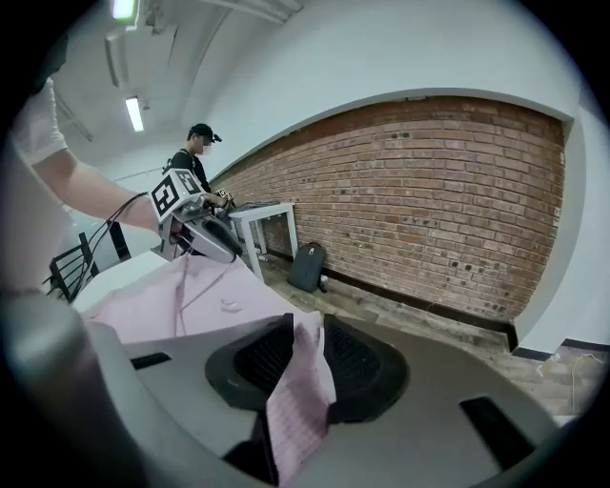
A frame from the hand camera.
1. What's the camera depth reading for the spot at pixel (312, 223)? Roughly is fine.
1.4 meters.
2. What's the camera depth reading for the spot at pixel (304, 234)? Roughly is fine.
1.5 meters.
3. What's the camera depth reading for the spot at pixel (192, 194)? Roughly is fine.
0.2 meters.
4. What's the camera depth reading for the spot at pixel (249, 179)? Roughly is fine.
1.9 meters.
